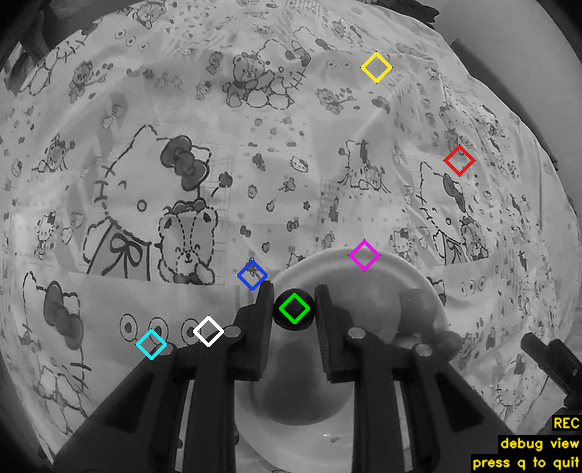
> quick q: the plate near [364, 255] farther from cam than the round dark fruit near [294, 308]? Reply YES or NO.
YES.
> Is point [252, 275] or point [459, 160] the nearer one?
point [252, 275]
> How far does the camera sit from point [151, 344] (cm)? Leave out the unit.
11.0
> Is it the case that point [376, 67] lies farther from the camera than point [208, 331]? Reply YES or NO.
YES.
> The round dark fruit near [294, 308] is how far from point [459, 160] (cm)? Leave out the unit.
35.2
